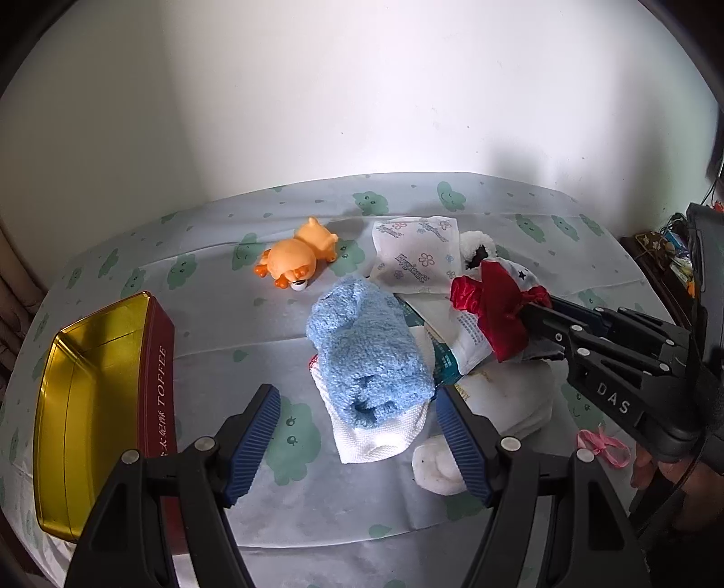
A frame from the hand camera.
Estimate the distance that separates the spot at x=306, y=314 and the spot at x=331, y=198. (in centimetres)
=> 21.3 cm.
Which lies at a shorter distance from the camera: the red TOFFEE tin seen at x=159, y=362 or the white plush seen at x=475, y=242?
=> The red TOFFEE tin.
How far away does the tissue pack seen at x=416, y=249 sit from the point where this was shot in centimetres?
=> 23.6 cm.
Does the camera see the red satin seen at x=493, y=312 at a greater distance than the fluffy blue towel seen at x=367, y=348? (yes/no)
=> Yes.
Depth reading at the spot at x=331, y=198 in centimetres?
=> 38.4 cm.
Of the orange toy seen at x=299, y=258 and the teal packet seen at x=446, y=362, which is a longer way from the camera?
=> The orange toy.
